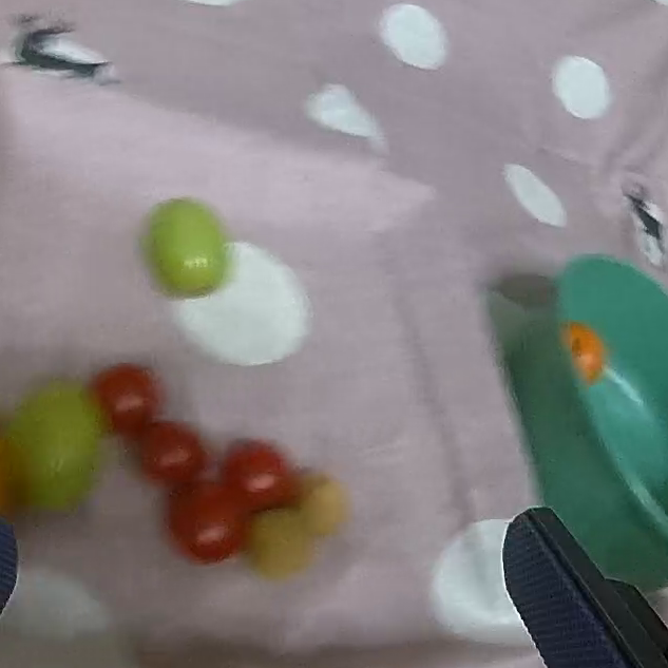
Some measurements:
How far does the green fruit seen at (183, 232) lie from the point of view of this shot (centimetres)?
The green fruit seen at (183, 232) sits about 28.5 centimetres away.
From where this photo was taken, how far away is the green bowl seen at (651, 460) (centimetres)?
Close to 38.5 centimetres.
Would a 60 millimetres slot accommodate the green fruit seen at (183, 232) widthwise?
Yes.
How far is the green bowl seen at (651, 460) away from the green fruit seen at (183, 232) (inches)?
That's roughly 13.7 inches.
